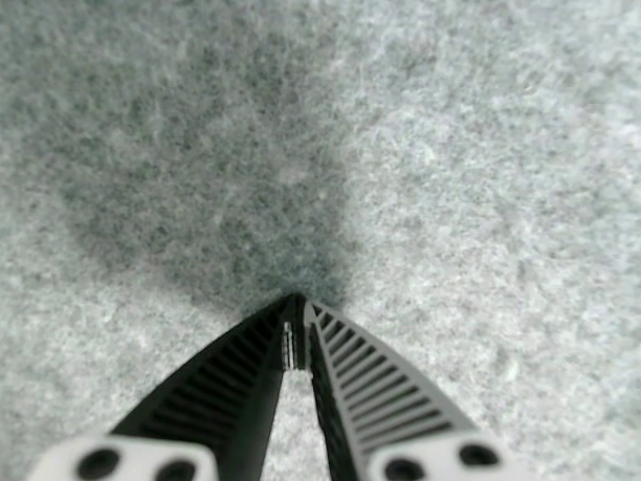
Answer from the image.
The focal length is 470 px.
Question: How far does the spot at 116,23 lie from the point of view of this shot in cm?
Answer: 10.0

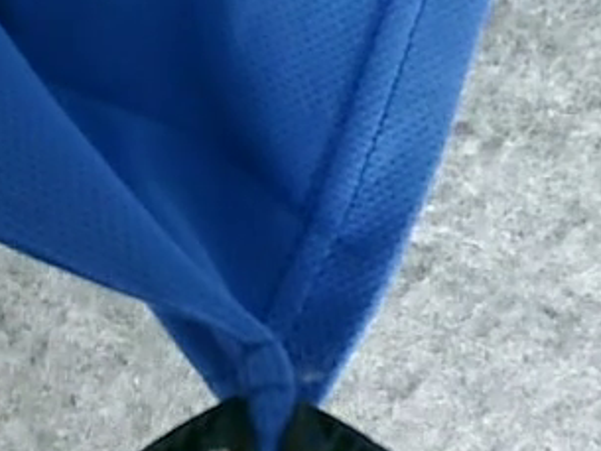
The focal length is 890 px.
Question: How far does the spot at 495,262 lie from the point of view of this shot in cm?
Answer: 19.8

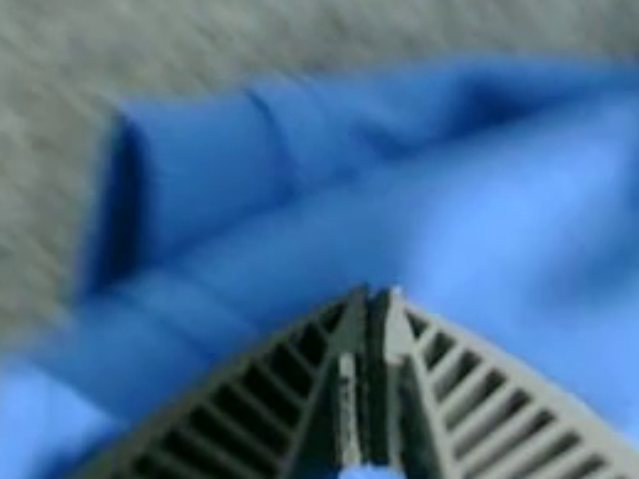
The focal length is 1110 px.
Question: How far does the spot at 280,371 lie from the point of view of this shot in cm?
Answer: 11.9

